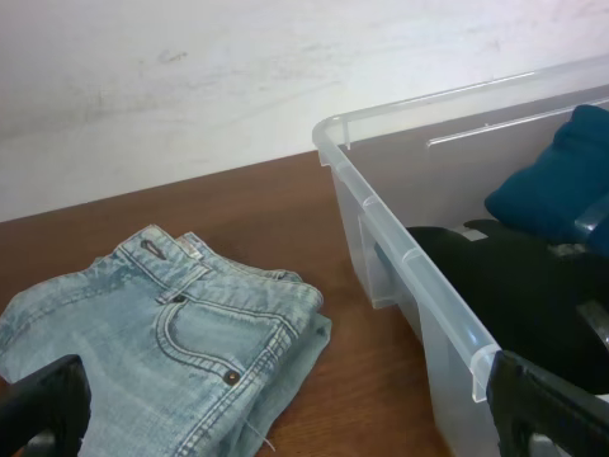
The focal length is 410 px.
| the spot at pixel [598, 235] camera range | 29.0 centimeters. |
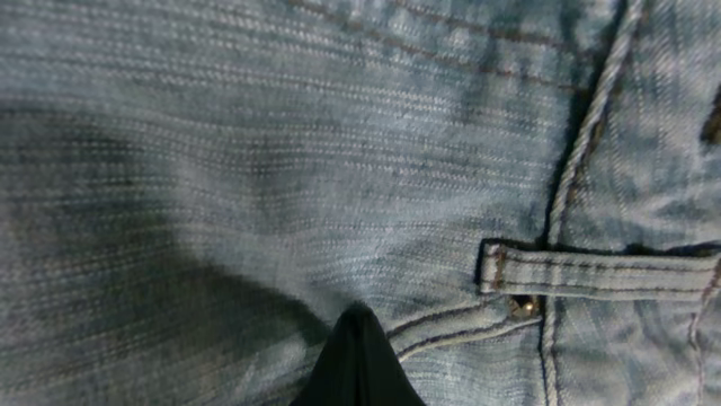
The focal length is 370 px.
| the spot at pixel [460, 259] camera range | 10.5 centimeters. |
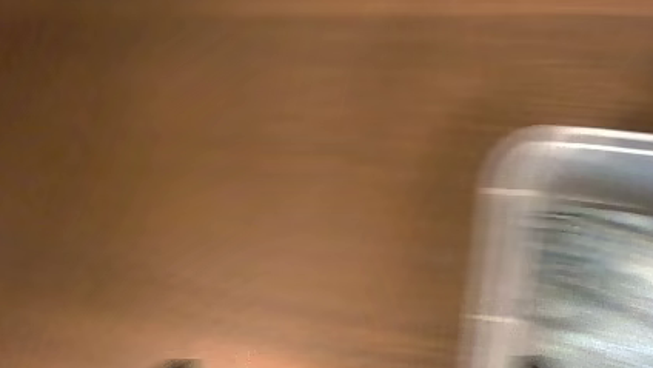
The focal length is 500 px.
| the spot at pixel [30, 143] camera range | 50.4 centimeters. |
